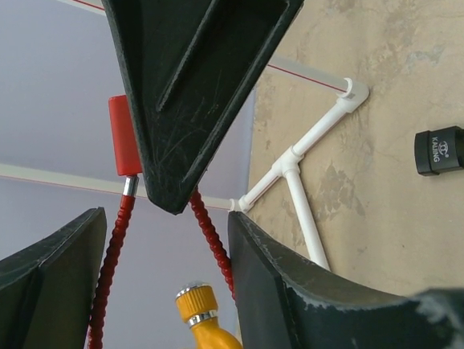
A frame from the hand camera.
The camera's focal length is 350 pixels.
(1) Give the straight-line distance between the small black padlock and the tool tip. Tell me briefly.
Solution: It's 16.6 inches.
